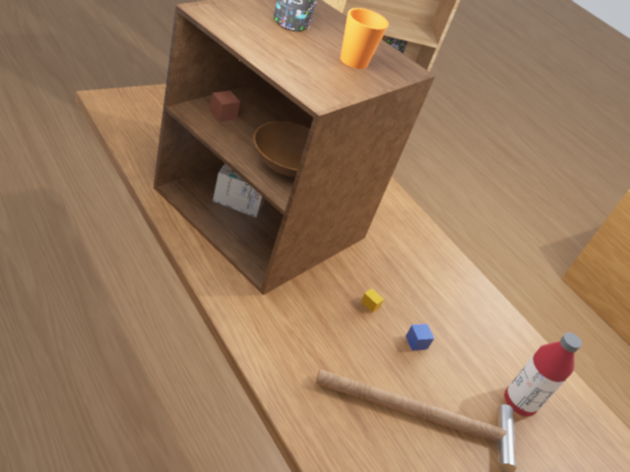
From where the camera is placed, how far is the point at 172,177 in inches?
50.90

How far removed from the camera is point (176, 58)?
1095 millimetres

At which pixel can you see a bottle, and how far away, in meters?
[542, 375], 1.044 meters

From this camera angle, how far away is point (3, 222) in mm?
2133

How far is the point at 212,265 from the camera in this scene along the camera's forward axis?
117.3 cm

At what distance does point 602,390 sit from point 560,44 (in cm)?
322.5

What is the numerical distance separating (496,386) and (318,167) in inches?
20.09

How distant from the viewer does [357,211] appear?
122.5 centimetres

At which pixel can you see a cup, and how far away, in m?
(361, 36), 0.994 m

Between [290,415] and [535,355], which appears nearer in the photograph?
[290,415]

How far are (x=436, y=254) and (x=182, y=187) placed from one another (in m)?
0.55

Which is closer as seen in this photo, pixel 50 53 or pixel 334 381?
pixel 334 381

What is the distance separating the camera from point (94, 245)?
216.6cm

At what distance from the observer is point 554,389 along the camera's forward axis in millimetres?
1061

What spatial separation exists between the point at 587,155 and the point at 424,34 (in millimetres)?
1285

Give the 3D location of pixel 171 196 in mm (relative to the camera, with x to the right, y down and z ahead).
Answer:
(-282, -78, 1268)

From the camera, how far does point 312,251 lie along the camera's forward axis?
118.8 centimetres

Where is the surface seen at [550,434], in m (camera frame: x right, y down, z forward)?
(0.401, 0.337, 1.097)
